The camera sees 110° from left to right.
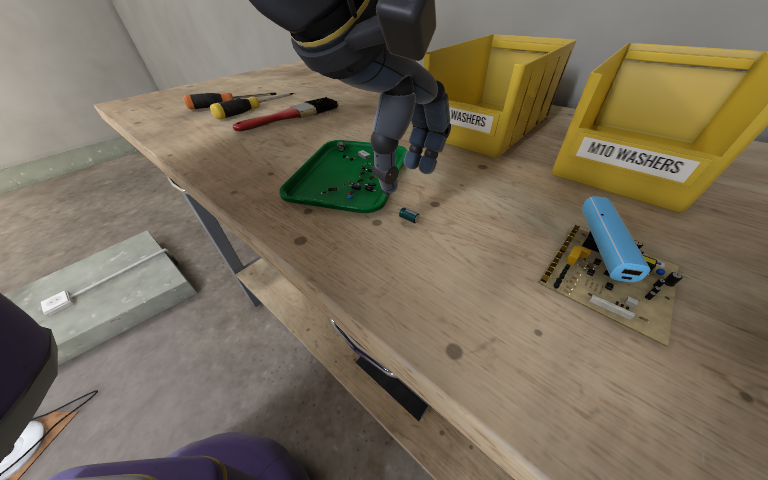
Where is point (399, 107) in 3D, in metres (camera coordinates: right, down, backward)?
(0.011, -0.098, -0.202)

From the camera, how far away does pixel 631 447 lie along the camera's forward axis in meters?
0.159

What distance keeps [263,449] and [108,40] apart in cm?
322.6

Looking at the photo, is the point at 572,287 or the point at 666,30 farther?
the point at 666,30

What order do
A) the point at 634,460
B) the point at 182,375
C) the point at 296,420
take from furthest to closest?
the point at 182,375 → the point at 296,420 → the point at 634,460

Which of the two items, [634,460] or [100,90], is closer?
[634,460]

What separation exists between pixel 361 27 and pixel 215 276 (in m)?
1.603

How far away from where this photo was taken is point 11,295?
49.80 inches

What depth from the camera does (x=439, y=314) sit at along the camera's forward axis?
22.6cm

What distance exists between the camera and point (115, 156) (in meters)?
2.514

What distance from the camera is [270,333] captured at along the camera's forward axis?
119.6 centimetres

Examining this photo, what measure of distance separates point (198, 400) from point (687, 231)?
1.376 m

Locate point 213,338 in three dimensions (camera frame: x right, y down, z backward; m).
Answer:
(-0.741, 0.428, -1.187)

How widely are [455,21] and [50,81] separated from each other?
10.263ft

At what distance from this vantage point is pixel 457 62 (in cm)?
47.6

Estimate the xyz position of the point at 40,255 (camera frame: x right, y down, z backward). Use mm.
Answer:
(-2014, 91, -1601)

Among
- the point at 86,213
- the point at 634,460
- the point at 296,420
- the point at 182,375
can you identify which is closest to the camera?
the point at 634,460

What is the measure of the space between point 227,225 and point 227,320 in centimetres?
109.5

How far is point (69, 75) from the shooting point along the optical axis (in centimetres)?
212.6

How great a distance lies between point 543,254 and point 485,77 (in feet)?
1.543

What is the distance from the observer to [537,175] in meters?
0.382

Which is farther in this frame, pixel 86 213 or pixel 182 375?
pixel 86 213

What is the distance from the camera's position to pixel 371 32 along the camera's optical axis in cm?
12.7
